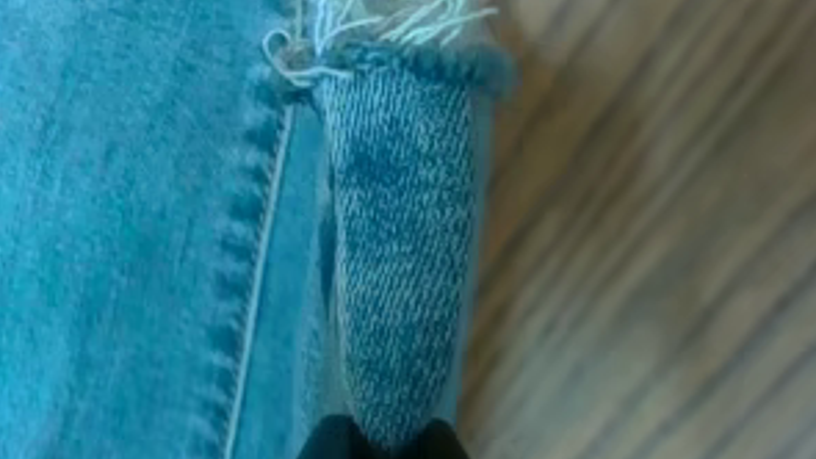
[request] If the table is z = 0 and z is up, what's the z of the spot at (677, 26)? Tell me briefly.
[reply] Its height is 0 millimetres.
